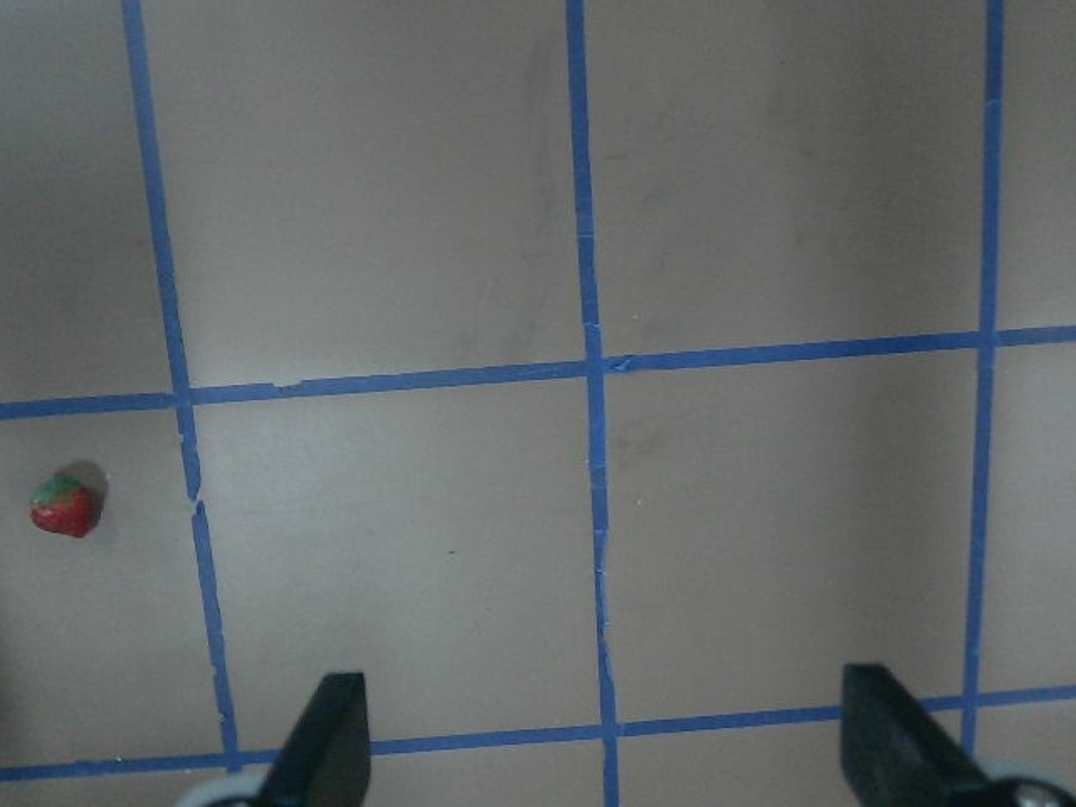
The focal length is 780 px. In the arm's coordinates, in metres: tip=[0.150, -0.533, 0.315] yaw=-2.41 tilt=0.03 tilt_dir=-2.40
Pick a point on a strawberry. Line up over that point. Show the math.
Strawberry: at (61, 508)
Where the gripper would land: (547, 448)
Offset right in the image: about -0.281 m
Offset up in the image: about -0.024 m
Image right, in the arm's axes = (cos(yaw), sin(yaw)) = (cos(-2.41), sin(-2.41)) = (-0.744, -0.668)
Image up, in the arm's axes = (-sin(yaw), cos(yaw)) = (0.668, -0.744)
Move = offset right * image right + offset up * image up = -0.281 * (-0.744, -0.668) + (-0.024) * (0.668, -0.744) = (0.193, 0.206) m
Target = tip + move = (0.150, -0.533) + (0.193, 0.206) = (0.343, -0.327) m
Distance to move = sqrt(0.193^2 + 0.206^2) = 0.282 m
Lined up already (within 0.02 m)? 0.282 >= 0.02, so no
